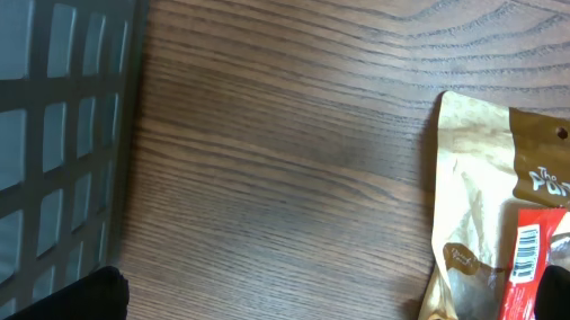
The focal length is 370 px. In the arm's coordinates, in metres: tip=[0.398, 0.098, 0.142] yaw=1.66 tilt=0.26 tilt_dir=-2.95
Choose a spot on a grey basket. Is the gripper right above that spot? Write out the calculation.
Grey basket: pixel (55, 9)
Where the gripper would land: (329, 165)
Offset right in the picture ≈ -0.106 m
Offset up in the picture ≈ 0.081 m
Picture right, in the arm's axes = (cos(yaw), sin(yaw)) = (cos(1.66), sin(1.66)) = (-0.089, 0.996)
Picture up, in the arm's axes = (-sin(yaw), cos(yaw)) = (-0.996, -0.089)
Move = offset right · picture right + offset up · picture up = -0.106 · (-0.089, 0.996) + 0.081 · (-0.996, -0.089) = (-0.071, -0.113) m
New position = tip + move = (0.398, 0.098) + (-0.071, -0.113) = (0.327, -0.015) m
Distance to move = √((-0.071)² + (-0.113)²) = 0.133 m
Lined up (within 0.02 m)? 0.133 ≥ 0.02, so no
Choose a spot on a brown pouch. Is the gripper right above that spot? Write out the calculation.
Brown pouch: pixel (523, 159)
Where the gripper would land: (329, 165)
Offset right in the picture ≈ 0.112 m
Offset up in the picture ≈ 0.011 m
Picture right, in the arm's axes = (cos(yaw), sin(yaw)) = (cos(1.66), sin(1.66)) = (-0.089, 0.996)
Picture up, in the arm's axes = (-sin(yaw), cos(yaw)) = (-0.996, -0.089)
Move = offset right · picture right + offset up · picture up = 0.112 · (-0.089, 0.996) + 0.011 · (-0.996, -0.089) = (-0.021, 0.111) m
New position = tip + move = (0.398, 0.098) + (-0.021, 0.111) = (0.377, 0.209) m
Distance to move = √((-0.021)² + 0.111²) = 0.113 m
Lined up (within 0.02 m)? 0.113 ≥ 0.02, so no
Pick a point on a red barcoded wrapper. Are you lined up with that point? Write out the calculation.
Red barcoded wrapper: pixel (539, 221)
Where the gripper would land: (329, 165)
Offset right in the picture ≈ 0.116 m
Offset up in the picture ≈ -0.019 m
Picture right, in the arm's axes = (cos(yaw), sin(yaw)) = (cos(1.66), sin(1.66)) = (-0.089, 0.996)
Picture up, in the arm's axes = (-sin(yaw), cos(yaw)) = (-0.996, -0.089)
Move = offset right · picture right + offset up · picture up = 0.116 · (-0.089, 0.996) + (-0.019) · (-0.996, -0.089) = (0.009, 0.117) m
New position = tip + move = (0.398, 0.098) + (0.009, 0.117) = (0.407, 0.215) m
Distance to move = √(0.009² + 0.117²) = 0.117 m
Lined up (within 0.02 m)? 0.117 ≥ 0.02, so no
